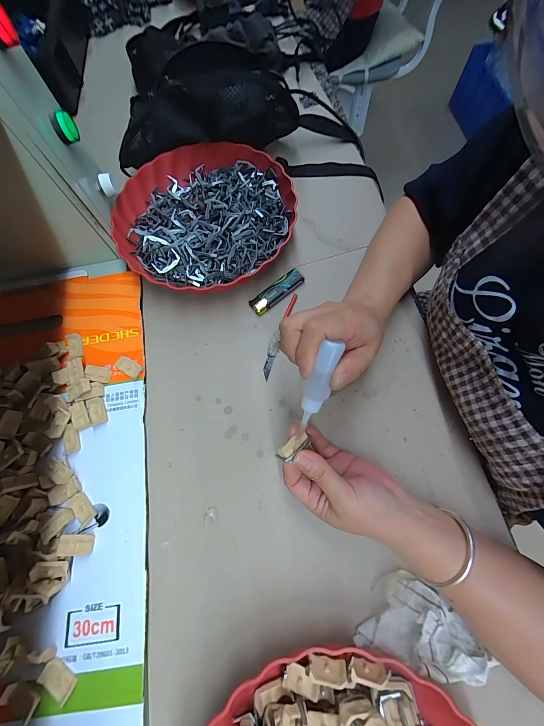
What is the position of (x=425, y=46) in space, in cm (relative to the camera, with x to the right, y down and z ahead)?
(51.1, -105.5, 96.2)

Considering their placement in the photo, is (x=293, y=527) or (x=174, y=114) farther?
(x=174, y=114)

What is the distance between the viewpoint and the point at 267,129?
0.43m

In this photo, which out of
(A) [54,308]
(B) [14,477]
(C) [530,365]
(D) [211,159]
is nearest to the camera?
(C) [530,365]

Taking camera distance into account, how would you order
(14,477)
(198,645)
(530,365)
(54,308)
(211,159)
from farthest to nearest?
(211,159)
(54,308)
(14,477)
(198,645)
(530,365)

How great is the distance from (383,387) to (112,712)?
0.38 metres

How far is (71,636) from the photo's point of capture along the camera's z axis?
0.867 feet

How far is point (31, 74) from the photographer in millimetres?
271

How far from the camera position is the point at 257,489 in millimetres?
311

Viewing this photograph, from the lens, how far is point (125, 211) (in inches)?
15.80

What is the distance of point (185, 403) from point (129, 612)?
20.1 cm

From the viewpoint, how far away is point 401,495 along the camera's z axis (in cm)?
26.3

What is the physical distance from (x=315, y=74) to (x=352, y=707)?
885mm

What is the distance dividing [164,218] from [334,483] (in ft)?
1.35

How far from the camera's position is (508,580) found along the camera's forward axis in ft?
0.74

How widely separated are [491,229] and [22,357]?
511mm

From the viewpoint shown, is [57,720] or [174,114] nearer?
[57,720]

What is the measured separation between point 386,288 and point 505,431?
0.529ft

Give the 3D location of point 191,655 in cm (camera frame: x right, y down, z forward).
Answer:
(-7.5, 27.1, 26.7)

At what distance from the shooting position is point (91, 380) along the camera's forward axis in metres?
0.34

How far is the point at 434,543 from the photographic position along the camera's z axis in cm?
23.9

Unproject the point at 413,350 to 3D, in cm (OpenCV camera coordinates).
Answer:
(17.0, -1.5, 34.5)

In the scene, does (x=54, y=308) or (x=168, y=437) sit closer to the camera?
(x=168, y=437)
